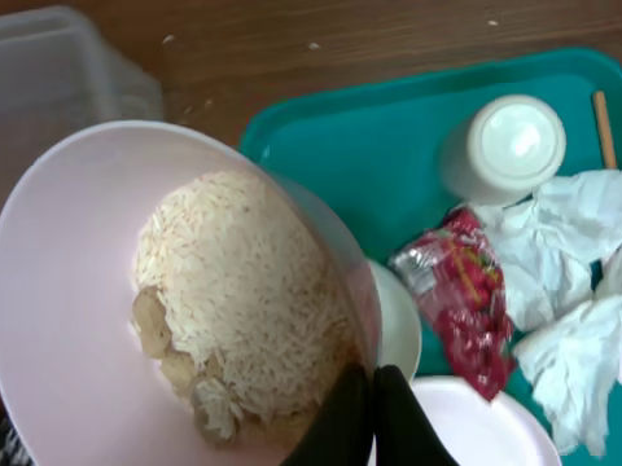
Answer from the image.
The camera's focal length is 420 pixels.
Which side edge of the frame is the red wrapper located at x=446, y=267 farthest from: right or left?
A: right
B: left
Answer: B
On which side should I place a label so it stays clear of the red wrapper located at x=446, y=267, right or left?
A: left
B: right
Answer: A
